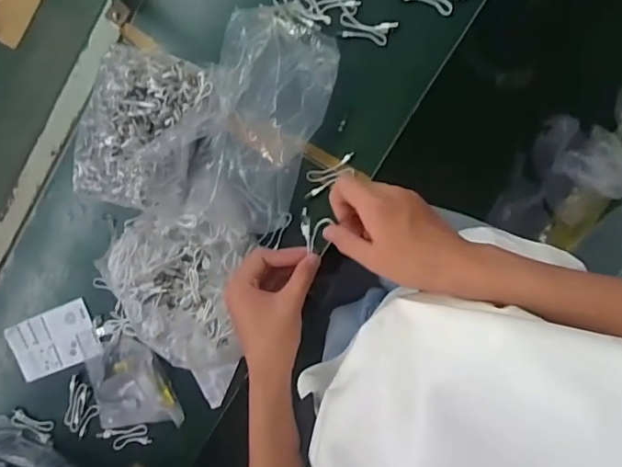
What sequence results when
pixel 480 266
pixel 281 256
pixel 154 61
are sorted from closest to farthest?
pixel 480 266 < pixel 281 256 < pixel 154 61

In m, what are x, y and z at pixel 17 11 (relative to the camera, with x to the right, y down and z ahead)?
(-0.411, -0.312, 0.696)

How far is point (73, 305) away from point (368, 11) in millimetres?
576

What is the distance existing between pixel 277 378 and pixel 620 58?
4.070ft

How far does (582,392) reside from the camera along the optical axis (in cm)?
28.5

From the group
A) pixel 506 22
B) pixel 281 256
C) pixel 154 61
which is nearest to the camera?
pixel 281 256

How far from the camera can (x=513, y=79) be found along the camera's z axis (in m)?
1.268

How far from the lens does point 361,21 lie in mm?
679

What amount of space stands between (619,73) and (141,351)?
1.249 meters

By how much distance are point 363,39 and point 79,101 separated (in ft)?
1.315

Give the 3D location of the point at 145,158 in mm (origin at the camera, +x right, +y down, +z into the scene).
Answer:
(-202, -91, 617)

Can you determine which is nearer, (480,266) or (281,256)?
(480,266)

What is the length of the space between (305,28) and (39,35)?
0.388 meters

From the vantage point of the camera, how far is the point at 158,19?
759mm

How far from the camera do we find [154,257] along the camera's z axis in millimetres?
667

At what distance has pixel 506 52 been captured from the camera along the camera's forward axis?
4.115 feet

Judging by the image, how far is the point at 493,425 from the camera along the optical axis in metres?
0.304

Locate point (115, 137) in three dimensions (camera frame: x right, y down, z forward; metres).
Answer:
(-0.244, -0.120, 0.628)

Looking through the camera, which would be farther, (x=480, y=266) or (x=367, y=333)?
(x=367, y=333)

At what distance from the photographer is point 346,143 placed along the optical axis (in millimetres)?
712

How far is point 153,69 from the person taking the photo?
0.617m

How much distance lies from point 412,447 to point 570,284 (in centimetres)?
15.8

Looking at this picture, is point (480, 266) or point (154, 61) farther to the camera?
point (154, 61)
